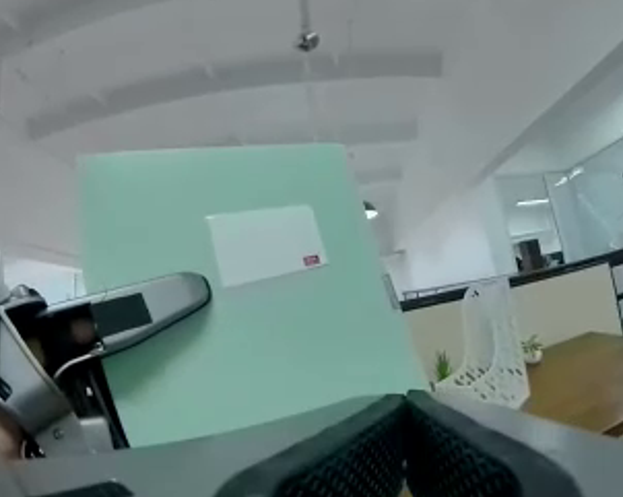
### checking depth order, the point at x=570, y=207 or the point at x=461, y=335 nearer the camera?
point at x=461, y=335

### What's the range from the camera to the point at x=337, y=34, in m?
2.88

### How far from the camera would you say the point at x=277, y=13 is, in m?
2.60

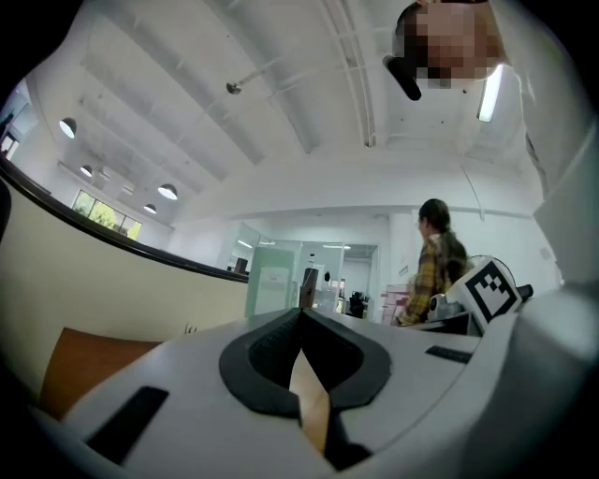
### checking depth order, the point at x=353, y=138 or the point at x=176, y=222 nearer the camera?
point at x=353, y=138

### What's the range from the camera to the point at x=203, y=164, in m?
3.15

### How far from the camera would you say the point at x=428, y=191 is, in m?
1.42

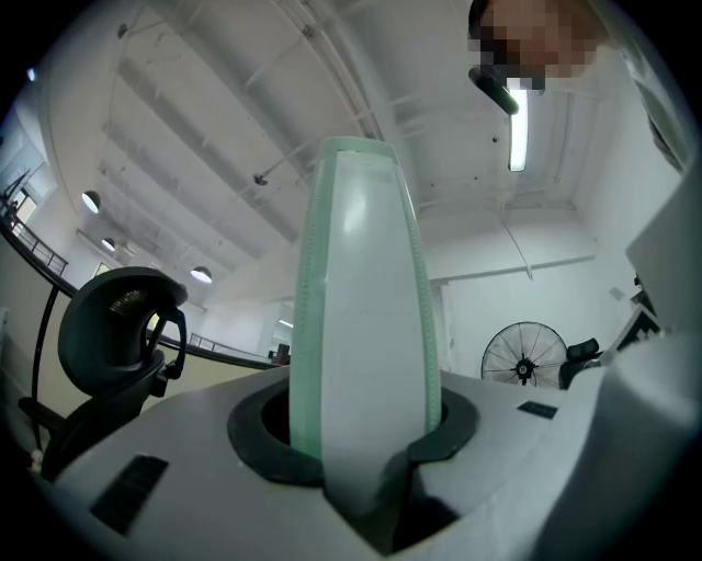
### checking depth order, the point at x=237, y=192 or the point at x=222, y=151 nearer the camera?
point at x=222, y=151

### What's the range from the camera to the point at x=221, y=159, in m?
2.08

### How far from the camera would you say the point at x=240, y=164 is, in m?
2.22

